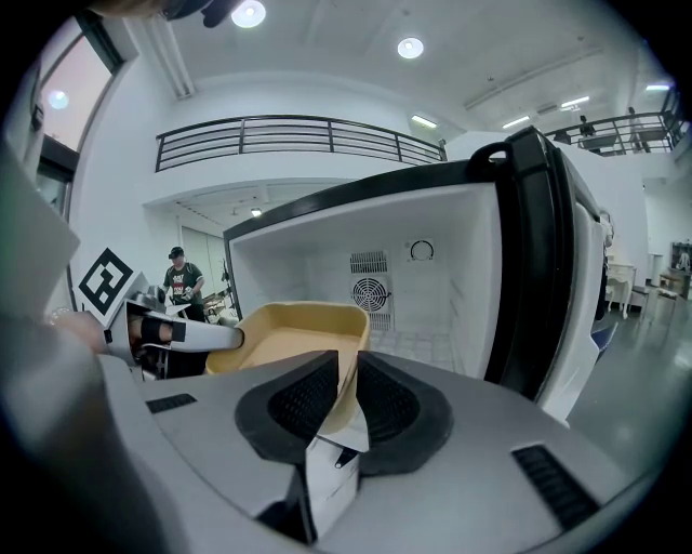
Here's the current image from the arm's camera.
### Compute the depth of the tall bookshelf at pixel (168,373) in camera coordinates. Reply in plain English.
No tall bookshelf in view, so I can't say.

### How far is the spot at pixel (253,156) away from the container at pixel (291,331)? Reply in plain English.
Estimated: 2.92 metres.

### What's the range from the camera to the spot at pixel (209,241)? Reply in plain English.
3.82 metres or so.

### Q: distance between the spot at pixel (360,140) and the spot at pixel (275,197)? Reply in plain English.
2.16 metres

